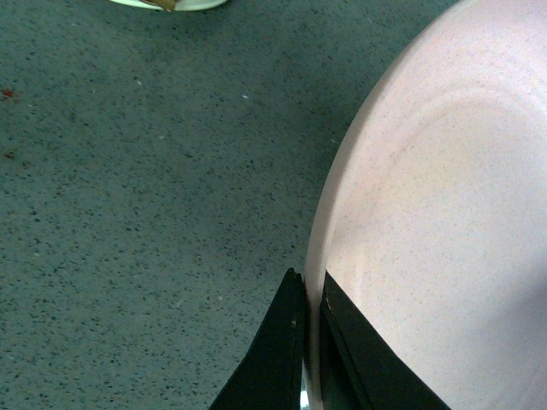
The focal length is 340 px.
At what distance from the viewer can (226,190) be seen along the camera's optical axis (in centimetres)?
27.0

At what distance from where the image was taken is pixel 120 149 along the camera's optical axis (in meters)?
0.250

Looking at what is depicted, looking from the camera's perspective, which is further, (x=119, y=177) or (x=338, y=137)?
(x=338, y=137)

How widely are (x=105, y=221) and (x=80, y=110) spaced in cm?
8.3

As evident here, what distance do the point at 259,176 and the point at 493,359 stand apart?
19.4 cm

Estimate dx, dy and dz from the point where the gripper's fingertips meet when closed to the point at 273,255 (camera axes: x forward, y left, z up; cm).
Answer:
(17.3, 0.9, -1.5)

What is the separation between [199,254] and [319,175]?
0.399 ft

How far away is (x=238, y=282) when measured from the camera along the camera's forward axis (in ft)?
0.868

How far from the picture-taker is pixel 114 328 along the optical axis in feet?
0.770

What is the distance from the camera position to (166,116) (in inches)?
10.35

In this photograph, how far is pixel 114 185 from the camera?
245 mm

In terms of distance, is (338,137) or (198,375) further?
(338,137)

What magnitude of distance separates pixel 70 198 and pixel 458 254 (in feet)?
0.785

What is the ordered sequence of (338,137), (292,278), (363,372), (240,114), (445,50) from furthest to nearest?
(338,137) → (240,114) → (445,50) → (292,278) → (363,372)

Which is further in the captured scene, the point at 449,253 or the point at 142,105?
the point at 142,105

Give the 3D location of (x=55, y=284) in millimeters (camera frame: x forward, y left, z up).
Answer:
(227, 146, -50)

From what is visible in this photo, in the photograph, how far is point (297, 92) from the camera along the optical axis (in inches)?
11.81

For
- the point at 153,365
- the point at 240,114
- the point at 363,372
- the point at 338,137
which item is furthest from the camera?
the point at 338,137

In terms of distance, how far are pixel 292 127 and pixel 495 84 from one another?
173 millimetres

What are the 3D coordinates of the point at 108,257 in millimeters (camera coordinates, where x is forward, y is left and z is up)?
(239, 116, -33)

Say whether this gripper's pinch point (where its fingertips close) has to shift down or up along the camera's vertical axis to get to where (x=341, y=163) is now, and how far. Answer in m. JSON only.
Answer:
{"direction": "up", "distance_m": 0.033}

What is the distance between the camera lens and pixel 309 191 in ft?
0.956

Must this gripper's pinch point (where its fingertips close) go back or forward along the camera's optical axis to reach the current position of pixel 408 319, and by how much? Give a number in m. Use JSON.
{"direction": "forward", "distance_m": 0.031}

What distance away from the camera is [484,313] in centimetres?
14.6

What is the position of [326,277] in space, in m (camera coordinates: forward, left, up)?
(0.091, -0.014, -0.018)

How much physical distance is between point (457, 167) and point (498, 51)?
0.153ft

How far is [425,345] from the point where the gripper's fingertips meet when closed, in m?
0.071
